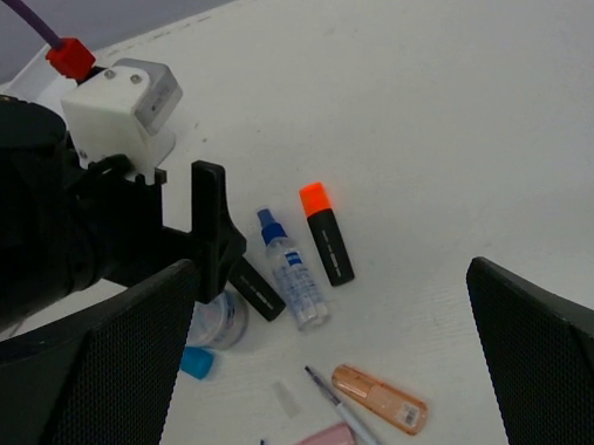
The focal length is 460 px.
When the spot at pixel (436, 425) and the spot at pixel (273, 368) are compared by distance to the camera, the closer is the spot at pixel (436, 425).
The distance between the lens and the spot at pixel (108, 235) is 28.9 cm.
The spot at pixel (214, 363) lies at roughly 46.0 cm from the camera.
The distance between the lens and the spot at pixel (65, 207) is 24.5 cm.
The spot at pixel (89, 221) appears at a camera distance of 27.8 cm.
